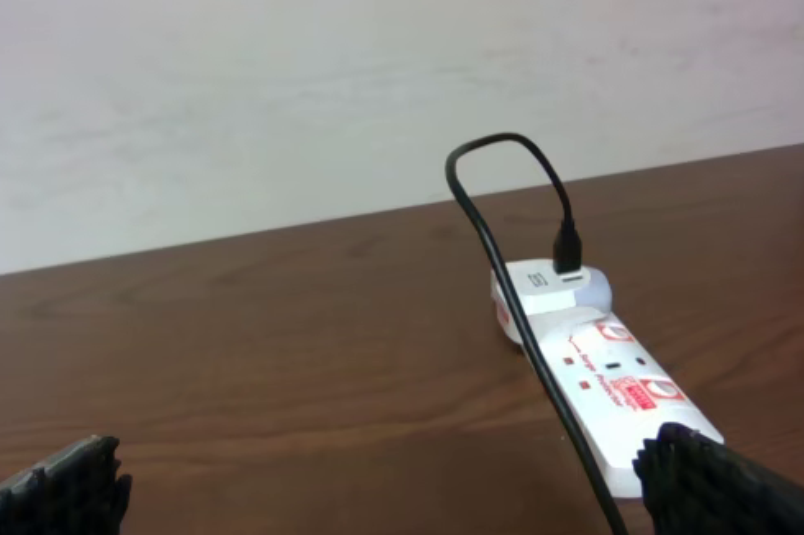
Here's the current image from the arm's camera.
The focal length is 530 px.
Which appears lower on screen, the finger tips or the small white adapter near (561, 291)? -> The finger tips are lower in the frame.
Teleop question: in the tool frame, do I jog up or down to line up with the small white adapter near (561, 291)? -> Move down.
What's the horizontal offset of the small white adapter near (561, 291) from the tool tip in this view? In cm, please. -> My estimate is 12.0 cm right.
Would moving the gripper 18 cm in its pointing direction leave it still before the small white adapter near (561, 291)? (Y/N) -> Y
